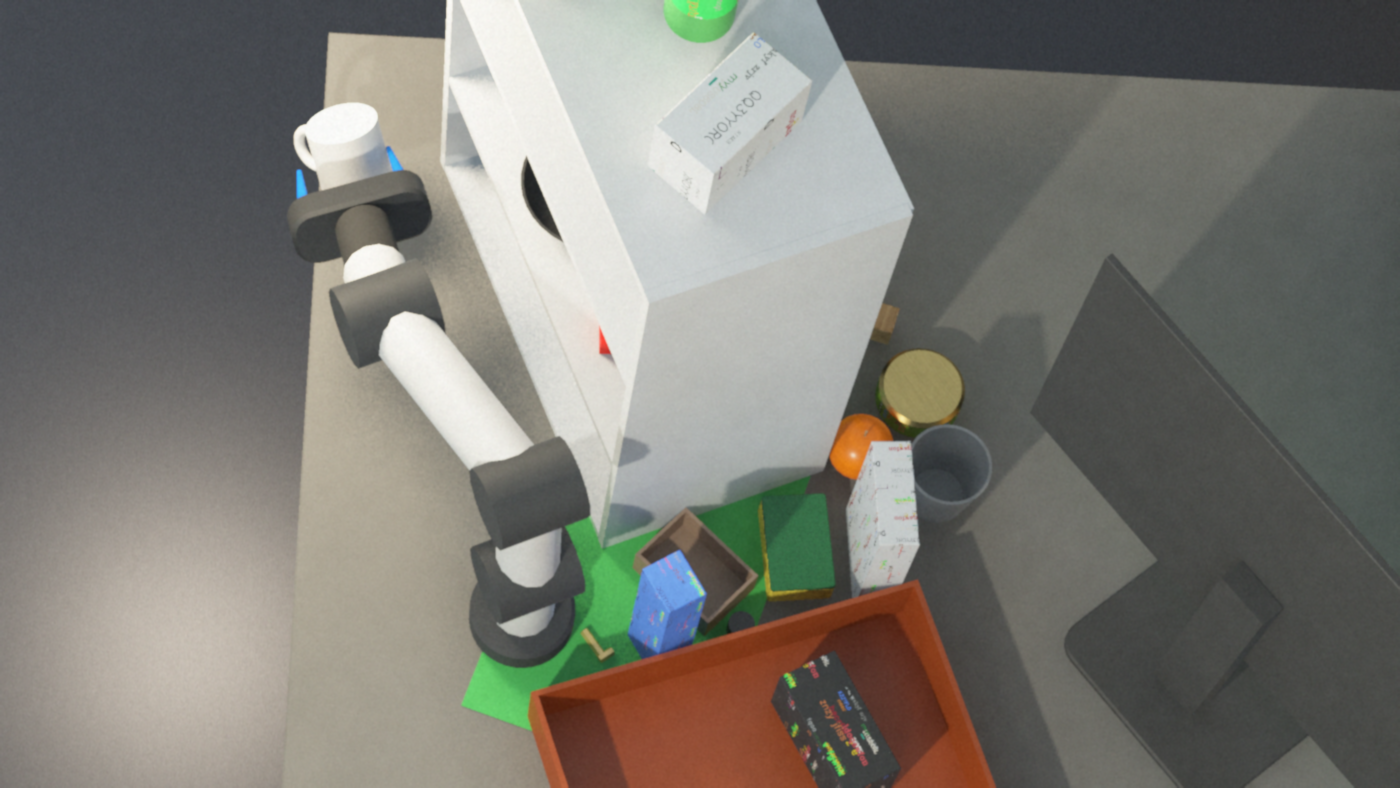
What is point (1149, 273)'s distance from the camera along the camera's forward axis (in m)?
3.270

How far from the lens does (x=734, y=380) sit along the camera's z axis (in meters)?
2.819

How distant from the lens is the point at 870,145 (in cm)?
265.2

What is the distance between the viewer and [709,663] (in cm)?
304.6

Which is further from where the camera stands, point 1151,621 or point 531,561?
point 1151,621

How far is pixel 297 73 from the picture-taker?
3956 mm

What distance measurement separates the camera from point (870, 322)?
2822 mm

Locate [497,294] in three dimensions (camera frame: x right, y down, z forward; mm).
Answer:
(-199, -98, 3187)

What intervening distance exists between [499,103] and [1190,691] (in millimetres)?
854

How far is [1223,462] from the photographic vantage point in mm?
2775

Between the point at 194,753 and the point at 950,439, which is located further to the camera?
the point at 194,753

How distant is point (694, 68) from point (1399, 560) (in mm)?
959

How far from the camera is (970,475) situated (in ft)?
10.270

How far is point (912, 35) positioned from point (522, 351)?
108.0 cm

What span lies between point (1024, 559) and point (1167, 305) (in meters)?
0.318

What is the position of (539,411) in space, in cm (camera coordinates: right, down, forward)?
(-15.6, 1.7, 314.9)

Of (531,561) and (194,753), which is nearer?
(531,561)
